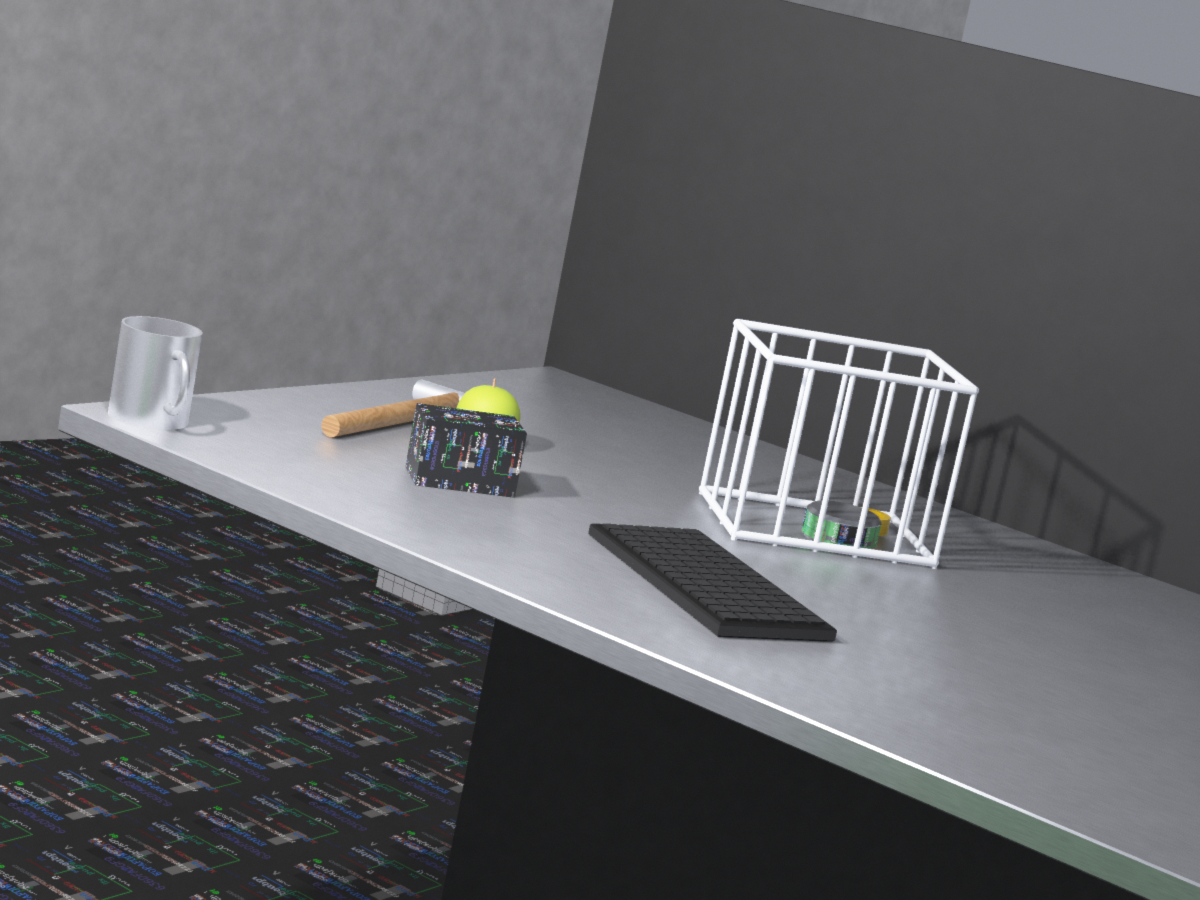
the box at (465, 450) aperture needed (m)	0.12
